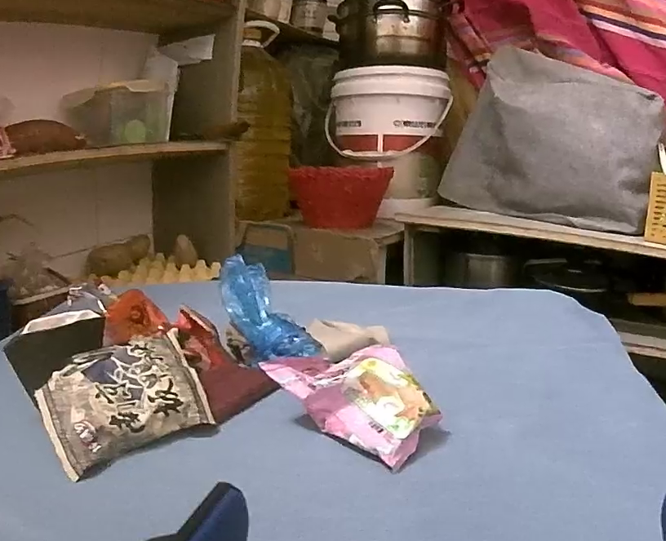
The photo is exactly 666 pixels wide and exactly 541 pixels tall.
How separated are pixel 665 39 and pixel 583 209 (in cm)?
53.3

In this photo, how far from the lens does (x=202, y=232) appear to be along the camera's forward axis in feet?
3.59

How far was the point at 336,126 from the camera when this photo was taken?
1.24 meters

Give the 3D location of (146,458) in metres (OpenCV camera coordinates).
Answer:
(-0.131, 0.119, 0.306)

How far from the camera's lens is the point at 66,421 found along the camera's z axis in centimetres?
29.8

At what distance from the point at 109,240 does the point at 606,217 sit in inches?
41.55

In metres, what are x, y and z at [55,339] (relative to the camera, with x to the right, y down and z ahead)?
(-0.218, 0.043, 0.343)

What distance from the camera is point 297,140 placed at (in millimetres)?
1325

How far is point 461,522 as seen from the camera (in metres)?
0.23

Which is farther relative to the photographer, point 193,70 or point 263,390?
point 193,70

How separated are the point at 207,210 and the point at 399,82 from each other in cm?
51.9

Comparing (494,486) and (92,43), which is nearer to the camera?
(494,486)

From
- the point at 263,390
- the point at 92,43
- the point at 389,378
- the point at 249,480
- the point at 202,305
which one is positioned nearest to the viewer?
the point at 249,480

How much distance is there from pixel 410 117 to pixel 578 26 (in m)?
0.51

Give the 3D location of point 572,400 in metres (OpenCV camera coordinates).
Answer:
(0.186, 0.101, 0.352)

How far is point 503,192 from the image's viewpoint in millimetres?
1047

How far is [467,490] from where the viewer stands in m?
0.26

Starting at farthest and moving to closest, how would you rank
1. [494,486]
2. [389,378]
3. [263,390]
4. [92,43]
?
[92,43]
[263,390]
[389,378]
[494,486]

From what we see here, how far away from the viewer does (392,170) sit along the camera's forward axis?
40.56 inches

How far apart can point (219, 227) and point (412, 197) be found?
464 mm

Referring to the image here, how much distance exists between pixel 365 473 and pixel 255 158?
97.7 cm

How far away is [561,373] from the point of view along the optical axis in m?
0.40

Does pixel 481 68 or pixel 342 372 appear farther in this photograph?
pixel 481 68
